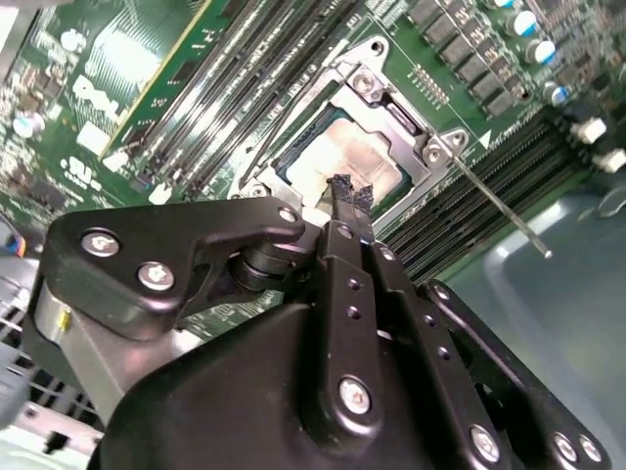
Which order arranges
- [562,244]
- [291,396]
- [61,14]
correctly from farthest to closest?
[562,244] → [61,14] → [291,396]

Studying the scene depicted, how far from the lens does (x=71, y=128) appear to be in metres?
0.176

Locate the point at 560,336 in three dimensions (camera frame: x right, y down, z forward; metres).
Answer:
(0.102, 0.042, 0.157)

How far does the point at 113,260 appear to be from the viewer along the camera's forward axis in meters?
0.068

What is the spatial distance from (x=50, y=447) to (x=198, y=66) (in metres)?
0.175

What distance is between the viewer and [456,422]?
6.6 cm

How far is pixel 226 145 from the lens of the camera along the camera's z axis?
177 millimetres

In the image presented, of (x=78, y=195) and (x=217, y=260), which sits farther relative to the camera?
(x=78, y=195)

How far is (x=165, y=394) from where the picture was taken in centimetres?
5.5

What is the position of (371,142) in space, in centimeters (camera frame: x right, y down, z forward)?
(2.6, -4.0, 17.2)

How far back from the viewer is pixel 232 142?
0.579 ft

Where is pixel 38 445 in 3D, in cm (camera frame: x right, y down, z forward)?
(-11.8, 9.1, 16.6)

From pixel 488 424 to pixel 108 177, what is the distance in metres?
0.188

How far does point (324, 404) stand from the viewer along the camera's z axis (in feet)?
0.193

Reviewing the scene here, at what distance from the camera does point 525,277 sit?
0.187 meters

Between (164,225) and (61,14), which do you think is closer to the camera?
(164,225)

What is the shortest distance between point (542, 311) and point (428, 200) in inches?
2.80

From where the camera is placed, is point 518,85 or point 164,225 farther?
point 518,85

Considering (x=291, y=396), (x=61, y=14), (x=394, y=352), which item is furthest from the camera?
(x=61, y=14)

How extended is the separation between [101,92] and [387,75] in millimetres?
124

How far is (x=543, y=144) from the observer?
6.92 inches

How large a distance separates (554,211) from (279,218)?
0.158 m

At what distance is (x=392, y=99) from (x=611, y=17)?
89 millimetres
